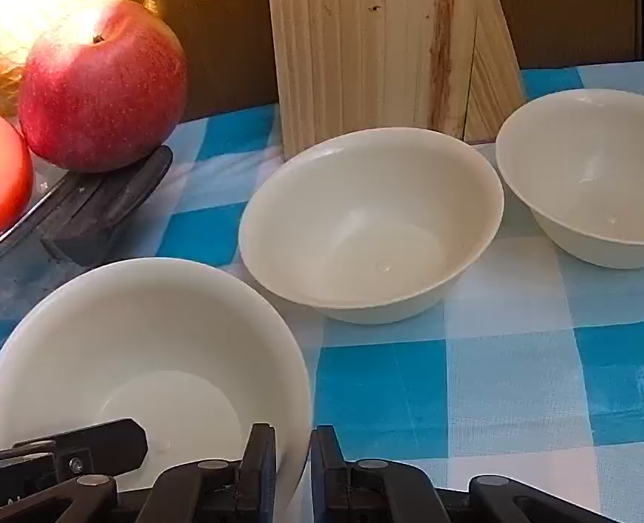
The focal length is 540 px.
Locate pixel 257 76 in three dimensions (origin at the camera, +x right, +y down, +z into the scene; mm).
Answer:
(-47, -139, 397)

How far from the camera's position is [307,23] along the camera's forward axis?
0.924ft

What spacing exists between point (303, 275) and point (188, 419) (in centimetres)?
10.2

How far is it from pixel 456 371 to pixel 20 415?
0.549ft

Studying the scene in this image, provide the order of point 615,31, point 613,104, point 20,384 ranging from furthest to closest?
point 615,31
point 613,104
point 20,384

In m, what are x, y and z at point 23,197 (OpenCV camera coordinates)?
(-0.140, -0.033, 0.232)

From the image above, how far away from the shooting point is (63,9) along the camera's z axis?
0.244 meters

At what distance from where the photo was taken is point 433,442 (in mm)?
202

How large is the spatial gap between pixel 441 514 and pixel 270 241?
0.618 feet

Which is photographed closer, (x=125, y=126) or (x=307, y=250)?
(x=125, y=126)

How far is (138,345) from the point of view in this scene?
0.600ft

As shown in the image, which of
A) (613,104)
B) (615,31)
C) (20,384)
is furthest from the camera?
(615,31)

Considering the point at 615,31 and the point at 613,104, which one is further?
the point at 615,31

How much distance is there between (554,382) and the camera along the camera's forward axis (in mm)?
205

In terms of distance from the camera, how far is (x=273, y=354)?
0.163 m

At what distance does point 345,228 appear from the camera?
0.279 metres

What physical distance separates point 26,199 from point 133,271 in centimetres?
10.2

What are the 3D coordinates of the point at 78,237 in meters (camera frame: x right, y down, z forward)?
(-0.116, -0.013, 0.246)

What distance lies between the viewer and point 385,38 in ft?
0.929

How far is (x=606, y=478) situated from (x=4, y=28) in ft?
1.091

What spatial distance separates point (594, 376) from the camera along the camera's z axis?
0.201 metres

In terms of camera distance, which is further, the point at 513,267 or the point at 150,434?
the point at 513,267

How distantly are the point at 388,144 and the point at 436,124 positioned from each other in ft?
0.209
